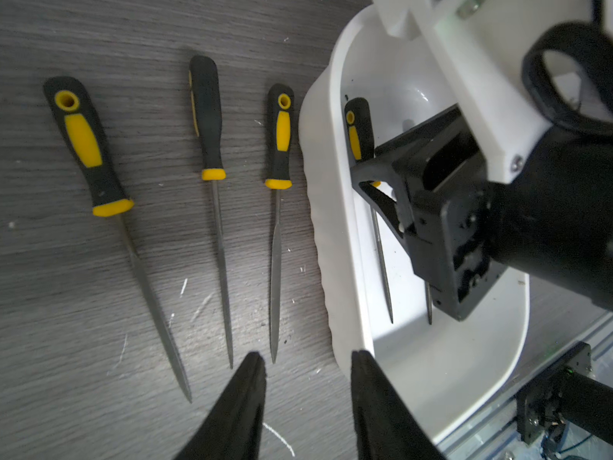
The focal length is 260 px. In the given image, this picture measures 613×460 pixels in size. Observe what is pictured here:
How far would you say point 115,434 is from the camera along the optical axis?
0.144 meters

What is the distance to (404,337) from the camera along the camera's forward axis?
237mm

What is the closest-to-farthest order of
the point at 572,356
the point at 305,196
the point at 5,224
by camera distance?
the point at 5,224, the point at 305,196, the point at 572,356

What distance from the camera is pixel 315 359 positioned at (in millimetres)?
200

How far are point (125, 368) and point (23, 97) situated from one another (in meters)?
0.135

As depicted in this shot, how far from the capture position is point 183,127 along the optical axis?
0.145 metres

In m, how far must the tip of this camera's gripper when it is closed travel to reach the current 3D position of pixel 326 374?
0.125

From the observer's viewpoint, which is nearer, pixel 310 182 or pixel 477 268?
pixel 477 268

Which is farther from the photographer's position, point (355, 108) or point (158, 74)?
point (355, 108)

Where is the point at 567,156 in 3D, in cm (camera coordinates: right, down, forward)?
(7.9, -2.1, 7.8)

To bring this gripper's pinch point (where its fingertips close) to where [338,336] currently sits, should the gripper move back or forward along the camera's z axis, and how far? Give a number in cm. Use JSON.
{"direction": "forward", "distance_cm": 8.4}

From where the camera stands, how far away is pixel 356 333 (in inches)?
5.53

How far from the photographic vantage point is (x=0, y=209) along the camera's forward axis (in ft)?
0.377

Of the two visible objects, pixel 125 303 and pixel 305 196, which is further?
pixel 305 196

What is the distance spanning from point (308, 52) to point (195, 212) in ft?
0.421

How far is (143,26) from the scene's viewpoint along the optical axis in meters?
0.132

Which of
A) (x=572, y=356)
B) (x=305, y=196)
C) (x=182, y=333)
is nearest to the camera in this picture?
(x=182, y=333)

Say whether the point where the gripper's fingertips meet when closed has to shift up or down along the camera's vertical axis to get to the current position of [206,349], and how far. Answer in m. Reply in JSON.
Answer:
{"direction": "down", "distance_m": 0.023}

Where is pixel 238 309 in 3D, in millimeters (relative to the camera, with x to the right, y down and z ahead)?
(-45, 48, 170)

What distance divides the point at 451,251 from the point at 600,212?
3.9 cm

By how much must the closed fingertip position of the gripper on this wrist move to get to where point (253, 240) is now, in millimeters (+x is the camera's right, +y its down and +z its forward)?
(-34, -41, 73)

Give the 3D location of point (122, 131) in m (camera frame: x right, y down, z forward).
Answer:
(-0.098, -0.049, 0.133)

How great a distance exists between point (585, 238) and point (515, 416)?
41.9 centimetres

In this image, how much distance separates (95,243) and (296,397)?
0.163 meters

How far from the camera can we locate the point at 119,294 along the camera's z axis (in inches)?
5.48

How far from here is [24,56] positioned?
11.3 centimetres

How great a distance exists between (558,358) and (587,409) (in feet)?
0.225
